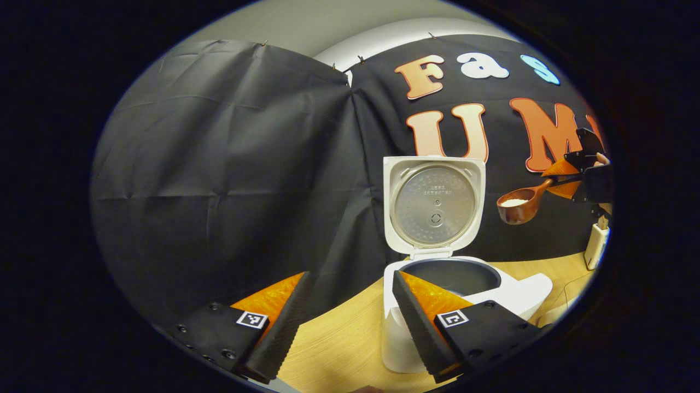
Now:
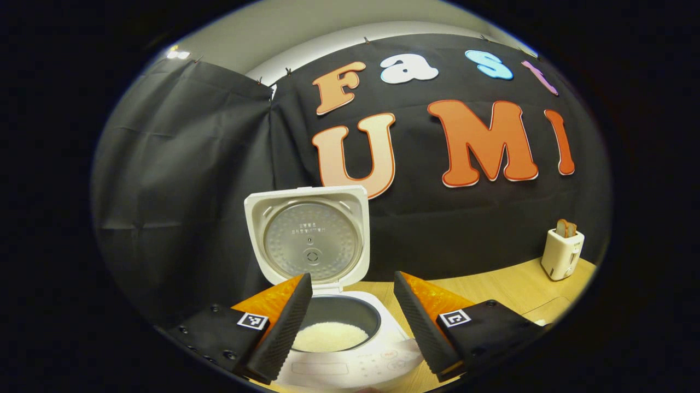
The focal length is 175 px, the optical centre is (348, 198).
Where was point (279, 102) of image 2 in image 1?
[361, 86]
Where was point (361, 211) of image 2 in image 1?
[479, 180]
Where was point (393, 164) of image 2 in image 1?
[486, 147]
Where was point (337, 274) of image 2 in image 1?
[450, 238]
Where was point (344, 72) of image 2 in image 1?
[424, 63]
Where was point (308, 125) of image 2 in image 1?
[398, 108]
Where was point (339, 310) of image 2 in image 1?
[450, 273]
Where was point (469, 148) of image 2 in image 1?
[544, 140]
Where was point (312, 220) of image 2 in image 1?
[442, 183]
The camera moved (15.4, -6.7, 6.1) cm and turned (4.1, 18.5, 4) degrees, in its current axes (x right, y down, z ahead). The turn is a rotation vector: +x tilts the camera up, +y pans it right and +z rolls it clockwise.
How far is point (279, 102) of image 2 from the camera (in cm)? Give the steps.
Same point in image 1: (361, 86)
Lens distortion: too large to triangulate
Estimated depth ≈ 87.4 cm
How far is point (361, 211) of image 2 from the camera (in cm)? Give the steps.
Same point in image 1: (479, 180)
Lens distortion: too large to triangulate
Estimated depth ≈ 33.0 cm
